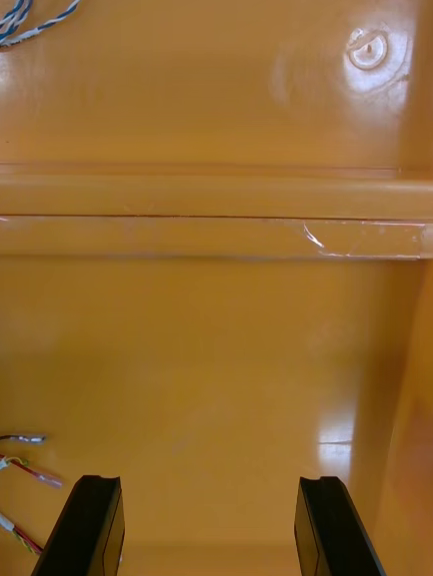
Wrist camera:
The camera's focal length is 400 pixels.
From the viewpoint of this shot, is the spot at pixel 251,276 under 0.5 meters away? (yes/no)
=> Yes
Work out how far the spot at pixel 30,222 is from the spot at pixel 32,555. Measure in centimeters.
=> Just about 26.8 centimeters.
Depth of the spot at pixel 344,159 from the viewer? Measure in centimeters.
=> 20.9 centimeters, roughly.
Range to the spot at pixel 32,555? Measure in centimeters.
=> Its depth is about 28.4 centimeters.
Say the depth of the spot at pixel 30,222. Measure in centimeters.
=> Approximately 15.2 centimeters.
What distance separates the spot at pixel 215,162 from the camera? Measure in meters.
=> About 0.207 meters.
